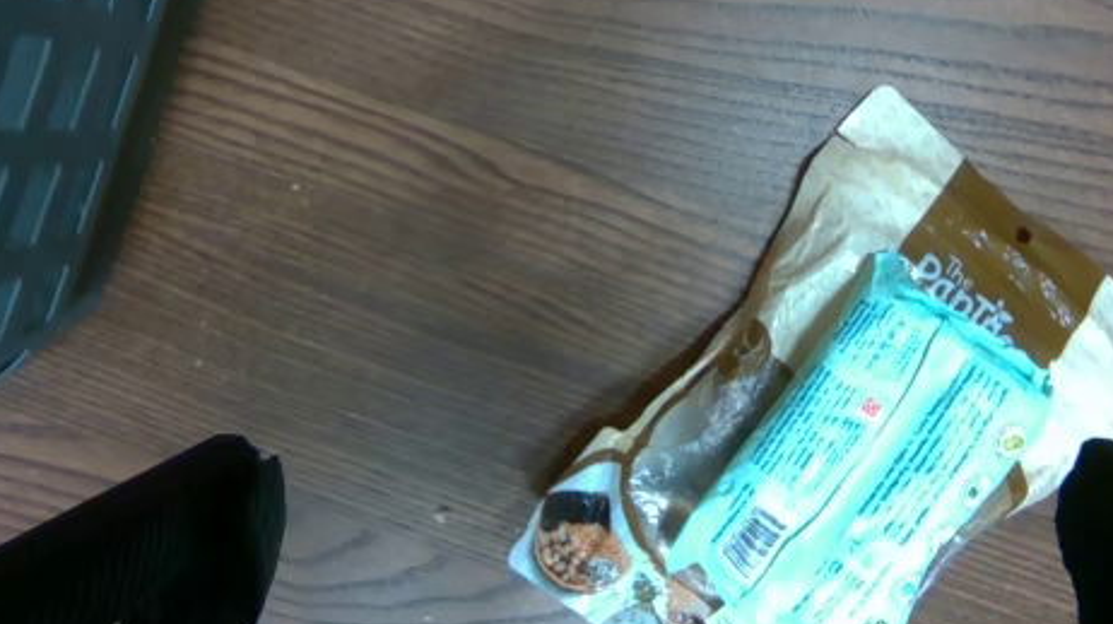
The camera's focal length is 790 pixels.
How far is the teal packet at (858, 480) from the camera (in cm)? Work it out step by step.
Real size ≈ 7.0 cm
Edge pixels: (767, 418), (950, 543)
Apparent size = √((950 − 767)² + (543 − 418)²) = 222 px
Depth = focal length × real size / apparent size = 790 × 7.0 / 222 = 24.9 cm
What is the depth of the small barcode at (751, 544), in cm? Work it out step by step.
Real size ≈ 2.1 cm
Edge pixels: (735, 569), (770, 517)
Apparent size = √((770 − 735)² + (569 − 517)²) = 63 px
Depth = focal length × real size / apparent size = 790 × 2.1 / 63 = 26.3 cm
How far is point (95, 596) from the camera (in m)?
0.07
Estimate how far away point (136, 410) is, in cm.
30.3
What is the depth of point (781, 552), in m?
0.25
